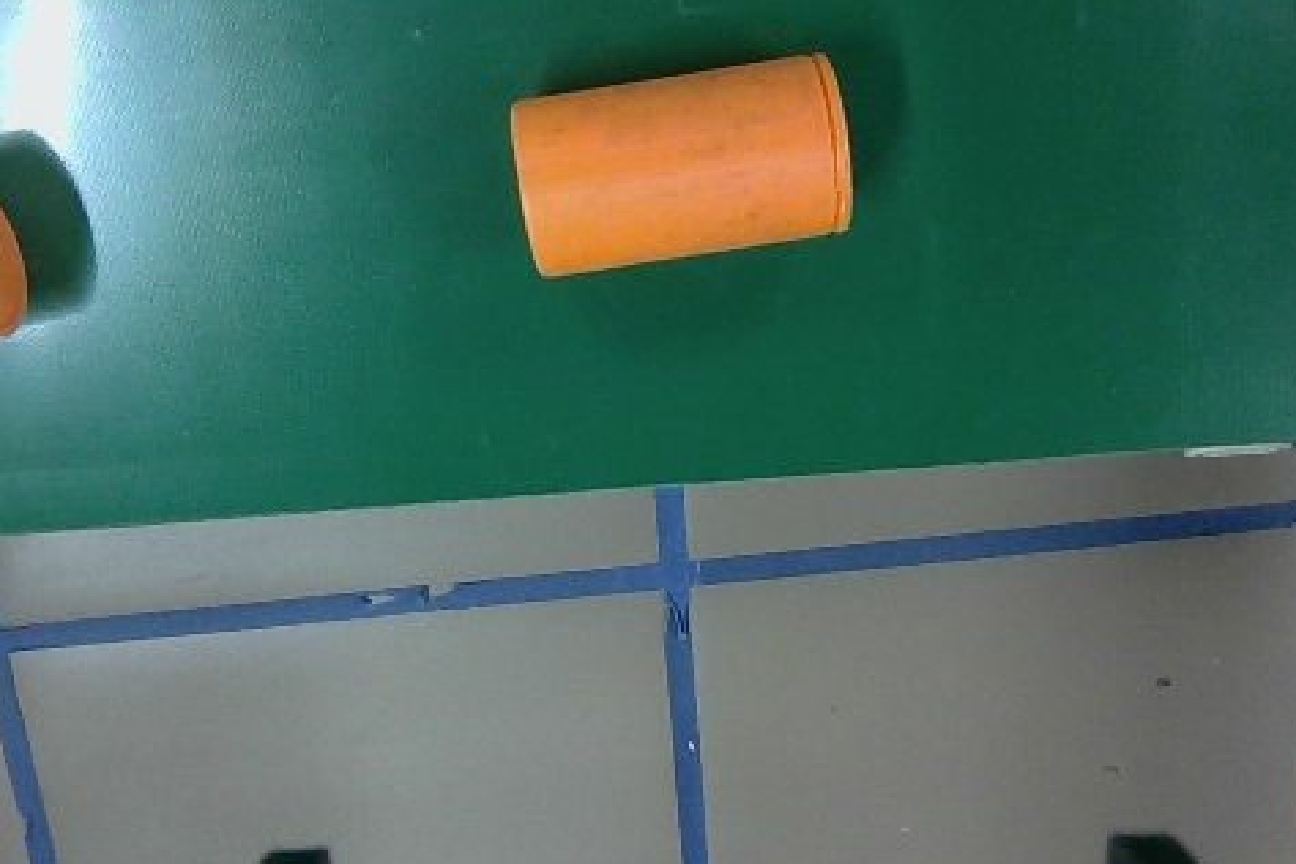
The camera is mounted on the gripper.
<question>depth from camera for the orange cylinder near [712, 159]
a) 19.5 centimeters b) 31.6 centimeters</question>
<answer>b</answer>
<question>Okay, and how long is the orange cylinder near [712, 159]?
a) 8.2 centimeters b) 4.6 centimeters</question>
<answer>a</answer>
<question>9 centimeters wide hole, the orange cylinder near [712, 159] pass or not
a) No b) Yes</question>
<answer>b</answer>
